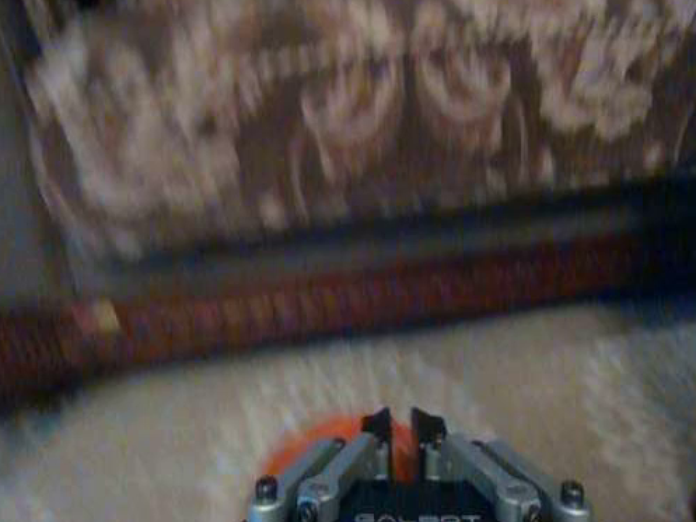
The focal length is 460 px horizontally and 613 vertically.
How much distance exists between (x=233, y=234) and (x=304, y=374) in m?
0.288

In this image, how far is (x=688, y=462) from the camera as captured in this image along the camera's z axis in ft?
2.148

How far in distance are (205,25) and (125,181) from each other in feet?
0.576

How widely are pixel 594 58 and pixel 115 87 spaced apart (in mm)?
633

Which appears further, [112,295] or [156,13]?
[112,295]

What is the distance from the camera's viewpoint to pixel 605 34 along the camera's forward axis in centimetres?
63.1

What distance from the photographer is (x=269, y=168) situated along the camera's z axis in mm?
604

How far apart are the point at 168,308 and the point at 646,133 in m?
0.763

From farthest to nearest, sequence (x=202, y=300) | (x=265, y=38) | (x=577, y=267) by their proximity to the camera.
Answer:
(x=577, y=267)
(x=202, y=300)
(x=265, y=38)

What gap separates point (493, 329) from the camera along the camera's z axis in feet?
2.981

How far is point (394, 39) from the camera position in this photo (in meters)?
0.598

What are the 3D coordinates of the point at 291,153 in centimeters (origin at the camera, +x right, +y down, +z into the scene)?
(-7.1, -10.5, 60.3)

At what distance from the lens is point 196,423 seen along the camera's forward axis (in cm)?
77.0

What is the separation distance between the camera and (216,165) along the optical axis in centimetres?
59.4

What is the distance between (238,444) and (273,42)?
45.8cm

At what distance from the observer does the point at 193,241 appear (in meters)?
0.630

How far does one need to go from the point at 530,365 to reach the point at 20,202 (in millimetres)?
827

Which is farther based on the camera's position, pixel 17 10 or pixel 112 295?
pixel 112 295

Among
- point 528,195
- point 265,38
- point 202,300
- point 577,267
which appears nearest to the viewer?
point 265,38

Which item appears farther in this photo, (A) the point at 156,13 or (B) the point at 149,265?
(B) the point at 149,265

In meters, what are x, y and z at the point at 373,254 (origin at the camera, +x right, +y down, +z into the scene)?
(0.044, -0.009, 0.769)

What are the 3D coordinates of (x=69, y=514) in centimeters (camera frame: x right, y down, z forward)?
(-39.0, 26.8, 66.0)

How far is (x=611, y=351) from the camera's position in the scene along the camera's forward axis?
83.9 cm
